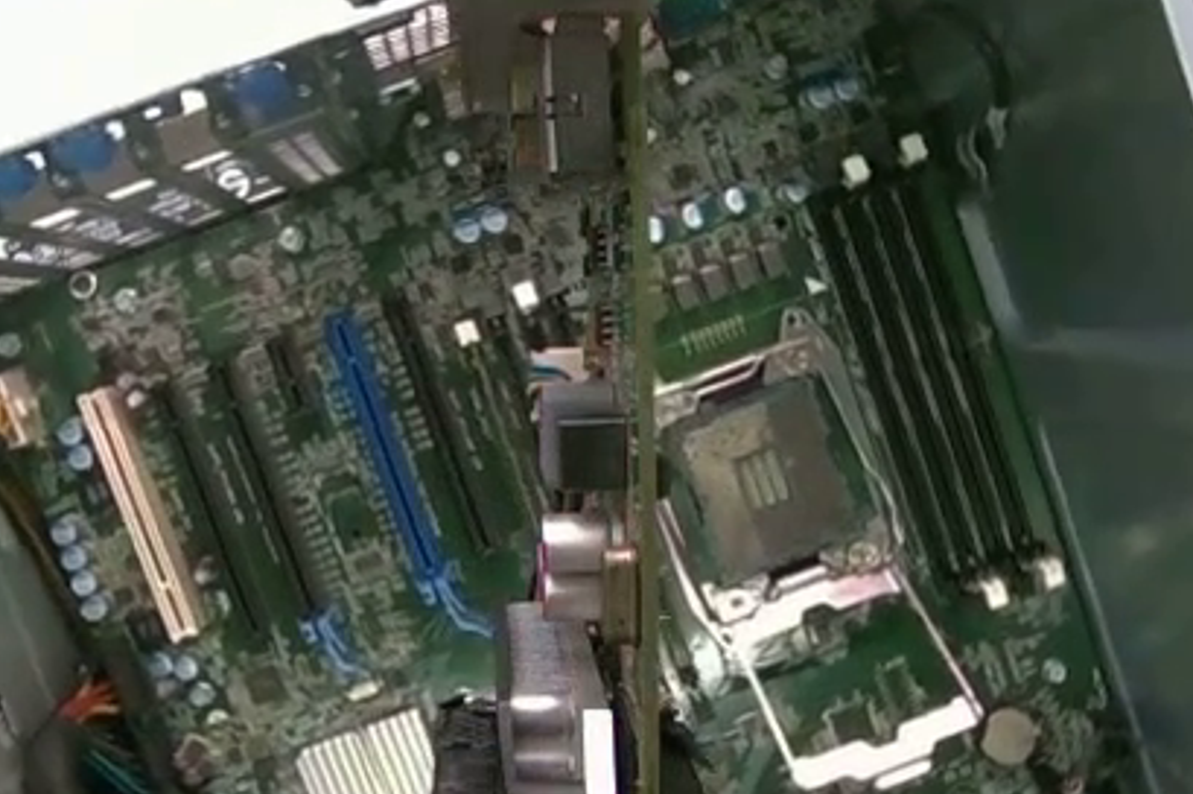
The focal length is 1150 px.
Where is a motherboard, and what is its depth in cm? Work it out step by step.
Position in the image: (263, 413)
Endpoints: (85, 638), (1006, 380)
Apparent size = sqrt((1006 - 85)^2 + (638 - 380)^2) = 956 px
Real size: about 32.5 cm
Depth = focal length * real size / apparent size = 1150 * 32.5 / 956 = 39.1 cm
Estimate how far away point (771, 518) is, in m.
0.391
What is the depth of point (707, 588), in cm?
39.1
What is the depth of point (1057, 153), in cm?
31.2
